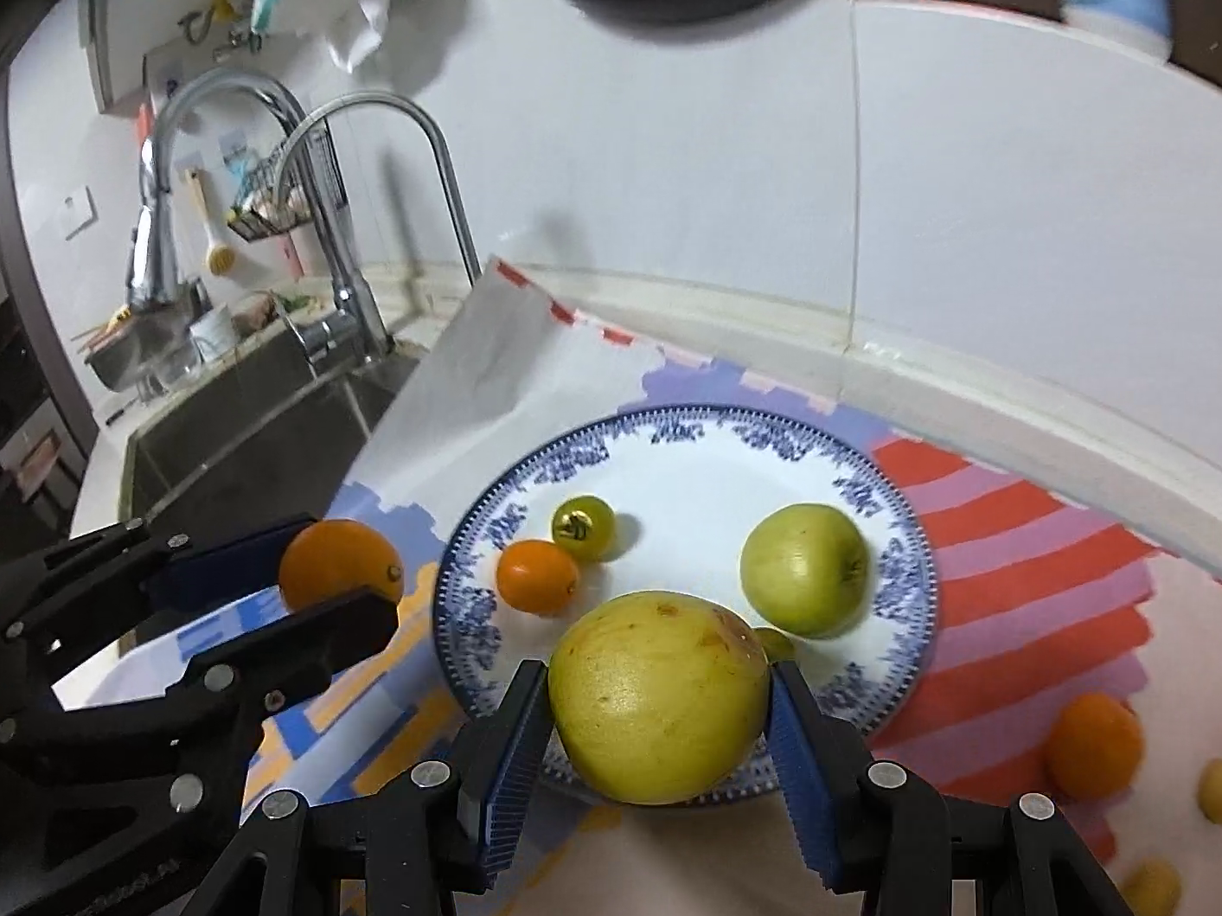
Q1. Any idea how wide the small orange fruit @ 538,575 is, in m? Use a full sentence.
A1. The small orange fruit @ 538,575 has a width of 0.035 metres.

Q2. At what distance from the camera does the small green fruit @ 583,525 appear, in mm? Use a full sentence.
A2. Along the camera's viewing axis, the small green fruit @ 583,525 is 225 millimetres out.

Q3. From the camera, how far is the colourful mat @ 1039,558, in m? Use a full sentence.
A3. The camera sees the colourful mat @ 1039,558 at a depth of 0.208 metres.

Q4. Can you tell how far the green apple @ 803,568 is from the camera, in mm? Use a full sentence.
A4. The green apple @ 803,568 is at a depth of 175 millimetres.

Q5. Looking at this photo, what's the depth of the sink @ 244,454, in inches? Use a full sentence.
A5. The sink @ 244,454 sits 16.8 inches from the camera.

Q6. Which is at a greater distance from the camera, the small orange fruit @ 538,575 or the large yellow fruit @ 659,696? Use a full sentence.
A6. Between the small orange fruit @ 538,575 and the large yellow fruit @ 659,696, the greater distance from the camera belongs to the small orange fruit.

